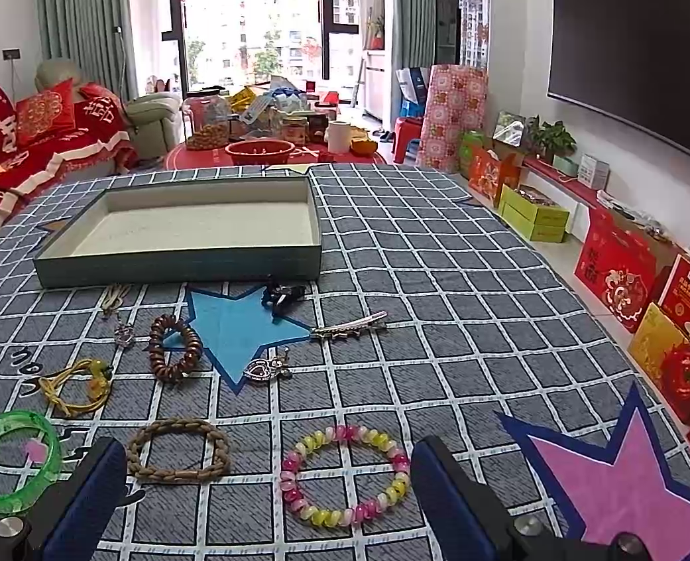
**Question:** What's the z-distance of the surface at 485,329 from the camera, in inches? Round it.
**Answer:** ~13 inches

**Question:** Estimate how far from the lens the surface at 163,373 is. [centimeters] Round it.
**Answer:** ~25 centimeters

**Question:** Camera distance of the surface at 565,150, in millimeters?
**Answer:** ~2157 millimeters

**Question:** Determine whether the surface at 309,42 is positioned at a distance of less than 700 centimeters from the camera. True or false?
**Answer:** true

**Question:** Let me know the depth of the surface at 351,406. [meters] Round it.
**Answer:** ~0.25 meters

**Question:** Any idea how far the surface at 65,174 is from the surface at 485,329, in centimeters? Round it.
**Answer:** ~176 centimeters

